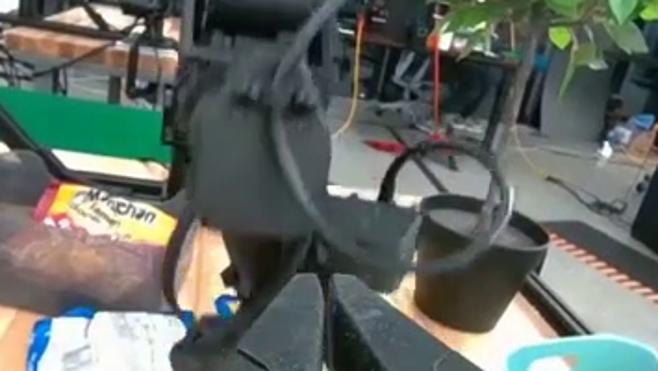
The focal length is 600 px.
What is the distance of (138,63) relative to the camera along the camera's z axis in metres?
1.473

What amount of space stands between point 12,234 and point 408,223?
0.294 m

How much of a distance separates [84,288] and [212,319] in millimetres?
186

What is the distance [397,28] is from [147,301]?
3.501 metres

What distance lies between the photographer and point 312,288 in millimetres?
98

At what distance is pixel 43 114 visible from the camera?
4.429 feet

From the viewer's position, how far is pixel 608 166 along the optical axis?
4.607 m

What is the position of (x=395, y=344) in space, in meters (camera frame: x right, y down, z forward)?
(0.008, 0.020, 0.078)

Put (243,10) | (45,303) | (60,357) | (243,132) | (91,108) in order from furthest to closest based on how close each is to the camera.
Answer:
(91,108)
(45,303)
(60,357)
(243,10)
(243,132)

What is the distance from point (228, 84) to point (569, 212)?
356.5cm

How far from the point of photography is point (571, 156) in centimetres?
473.9

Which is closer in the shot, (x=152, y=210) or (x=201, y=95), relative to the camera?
(x=201, y=95)

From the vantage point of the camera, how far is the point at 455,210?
59.4 cm

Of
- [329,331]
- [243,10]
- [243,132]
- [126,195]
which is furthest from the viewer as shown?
[126,195]

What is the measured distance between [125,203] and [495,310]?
330mm

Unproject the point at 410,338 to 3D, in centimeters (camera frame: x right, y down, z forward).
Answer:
(1.0, 2.0, 8.0)

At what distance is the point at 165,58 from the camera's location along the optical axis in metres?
1.474

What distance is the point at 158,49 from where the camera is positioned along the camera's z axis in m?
1.487

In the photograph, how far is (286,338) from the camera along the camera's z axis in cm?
7.8

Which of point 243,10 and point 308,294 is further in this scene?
point 243,10

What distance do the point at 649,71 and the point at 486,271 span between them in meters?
5.327

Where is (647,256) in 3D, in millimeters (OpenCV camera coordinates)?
(1554, 352, 3085)

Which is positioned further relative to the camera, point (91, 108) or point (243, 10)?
point (91, 108)
